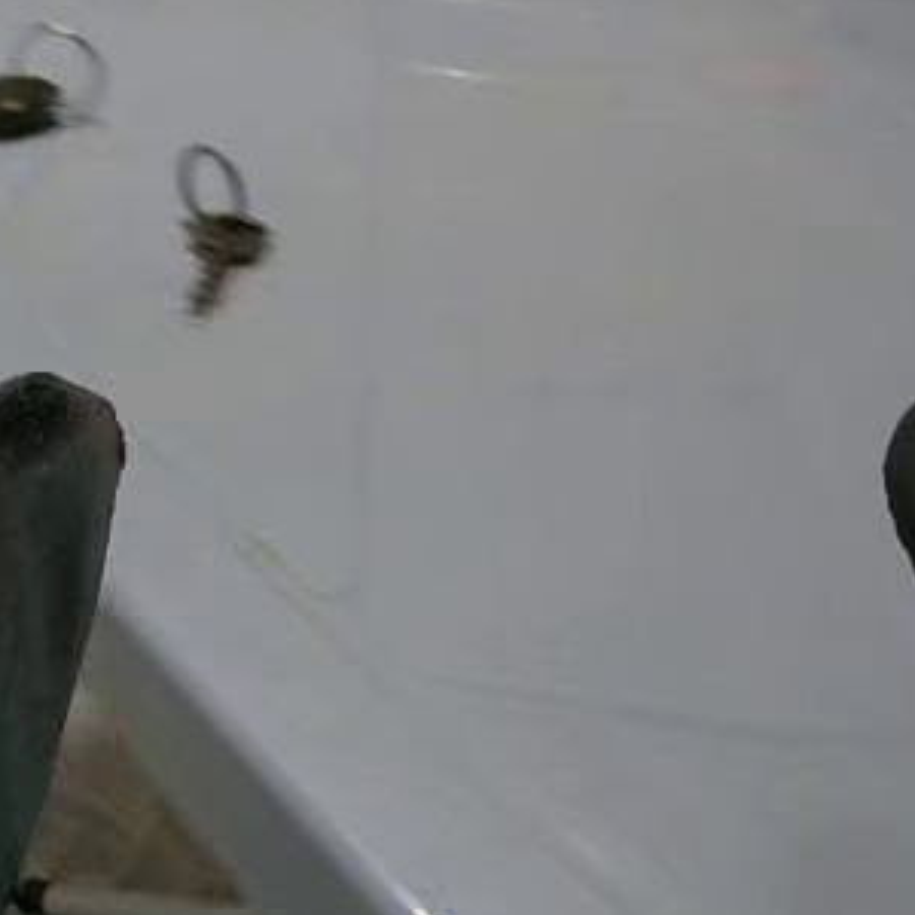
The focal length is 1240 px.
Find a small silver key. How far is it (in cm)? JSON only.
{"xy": [230, 242], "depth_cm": 36.0}
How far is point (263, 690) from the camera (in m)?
0.221
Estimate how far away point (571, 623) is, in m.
0.242
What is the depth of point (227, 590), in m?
0.242
